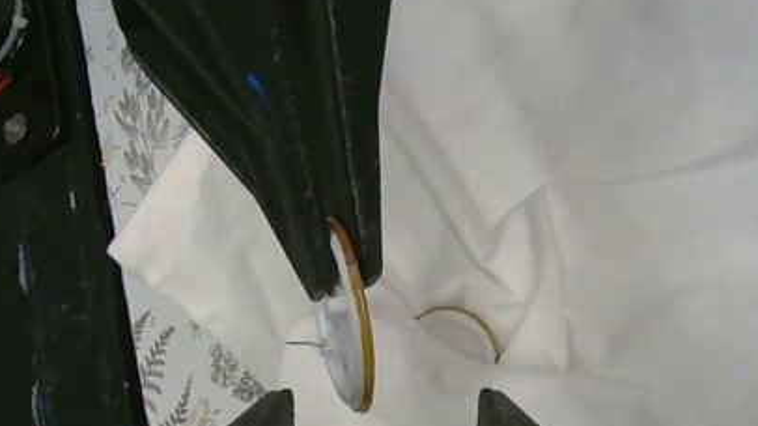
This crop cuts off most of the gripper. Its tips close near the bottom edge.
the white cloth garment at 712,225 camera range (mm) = 252
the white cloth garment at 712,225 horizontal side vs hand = right
